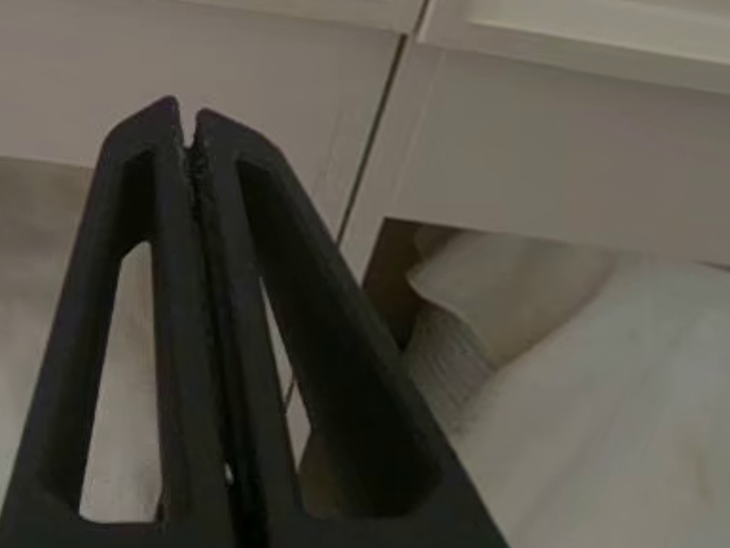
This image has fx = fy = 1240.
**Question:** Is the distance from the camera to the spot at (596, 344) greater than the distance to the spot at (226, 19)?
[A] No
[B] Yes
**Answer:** [B]

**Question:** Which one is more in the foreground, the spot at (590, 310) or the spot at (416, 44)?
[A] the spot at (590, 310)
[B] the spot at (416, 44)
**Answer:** [B]

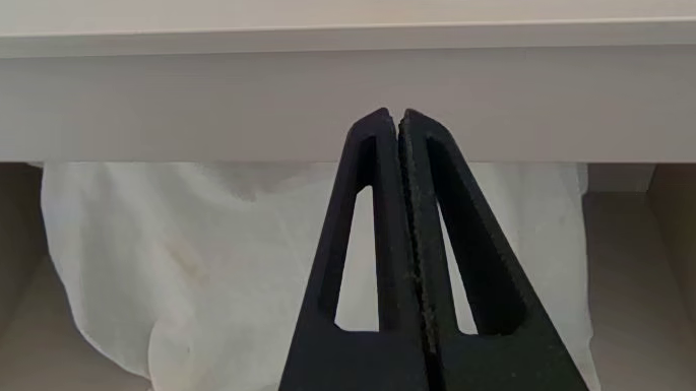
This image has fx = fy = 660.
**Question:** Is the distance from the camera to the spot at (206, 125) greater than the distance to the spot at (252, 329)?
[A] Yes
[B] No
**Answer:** [B]

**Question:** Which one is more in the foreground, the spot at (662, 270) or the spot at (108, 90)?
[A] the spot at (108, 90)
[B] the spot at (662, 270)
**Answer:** [A]

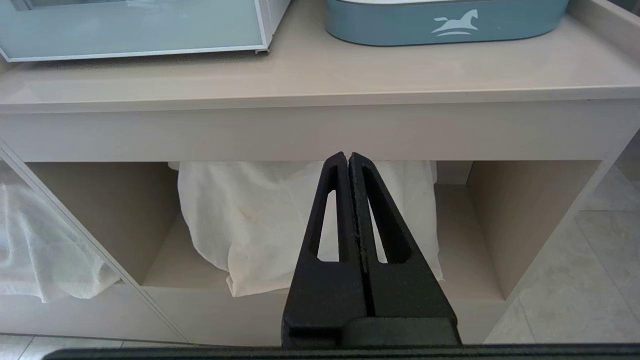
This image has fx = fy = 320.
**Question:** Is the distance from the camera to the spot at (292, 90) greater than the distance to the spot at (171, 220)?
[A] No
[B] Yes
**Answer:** [A]

